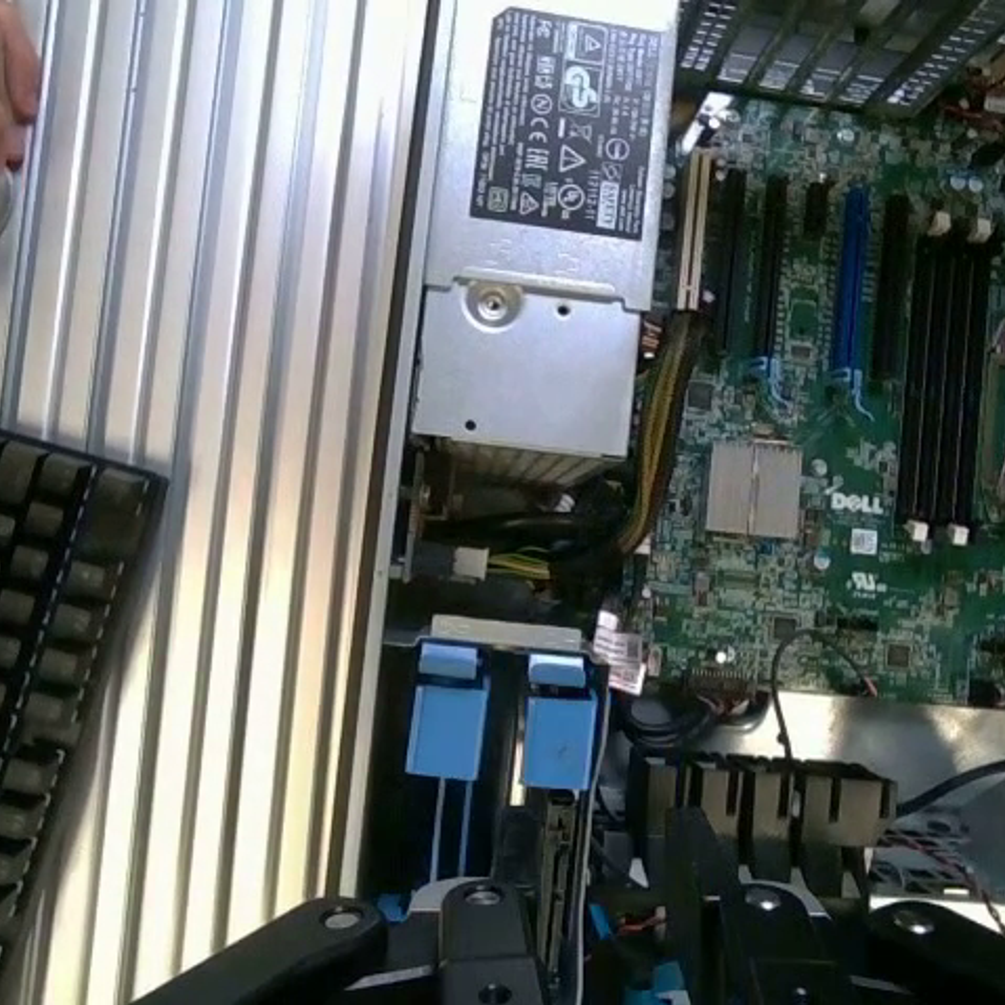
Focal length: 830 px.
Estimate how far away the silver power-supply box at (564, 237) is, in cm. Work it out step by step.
Real size ≈ 6.4 cm
Endpoints: (431, 225), (655, 246)
Size in pixels = sqrt((655 - 431)^2 + (246 - 225)^2) = 225 px
Depth = focal length * real size / size in pixels = 830 * 6.4 / 225 = 23.6 cm
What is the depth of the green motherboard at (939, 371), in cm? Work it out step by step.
Real size ≈ 28.4 cm
Endpoints: (917, 699), (956, 119)
Size in pixels = sqrt((956 - 917)^2 + (699 - 119)^2) = 581 px
Depth = focal length * real size / size in pixels = 830 * 28.4 / 581 = 40.6 cm
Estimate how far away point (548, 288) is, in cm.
23.4
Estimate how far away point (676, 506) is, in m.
0.384
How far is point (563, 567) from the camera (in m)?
0.310
